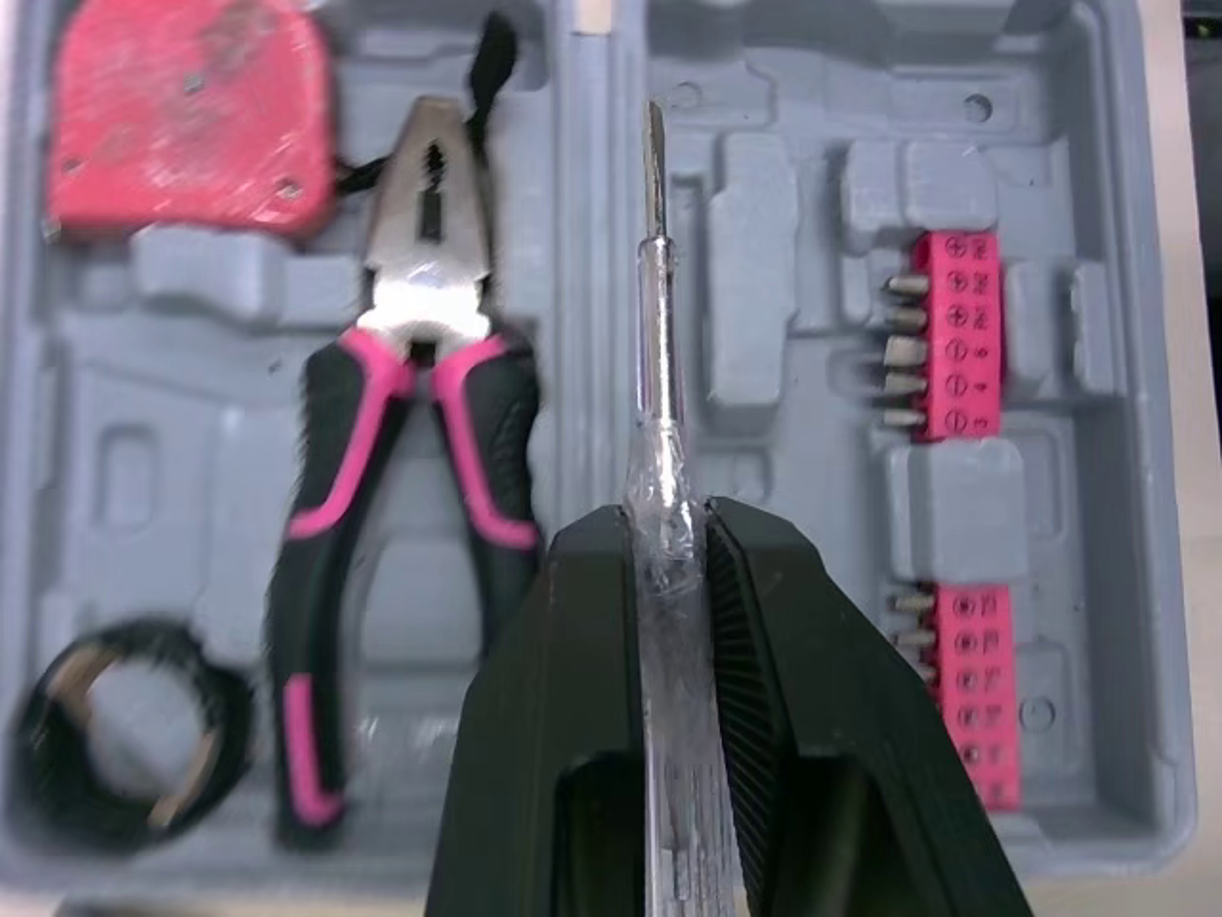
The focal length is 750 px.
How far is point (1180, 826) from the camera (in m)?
0.148
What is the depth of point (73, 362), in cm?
16.9
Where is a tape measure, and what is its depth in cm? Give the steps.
Pixel: (184, 106)
Edges: (52, 112), (333, 119)
Apparent size = √((333 - 52)² + (119 - 112)²) = 281 px
Physical size ≈ 6.0 cm
Depth = focal length · physical size / apparent size = 750 · 6.0 / 281 = 16.0 cm
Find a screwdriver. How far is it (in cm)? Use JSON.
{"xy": [653, 287], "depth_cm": 10.9}
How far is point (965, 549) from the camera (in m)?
0.154
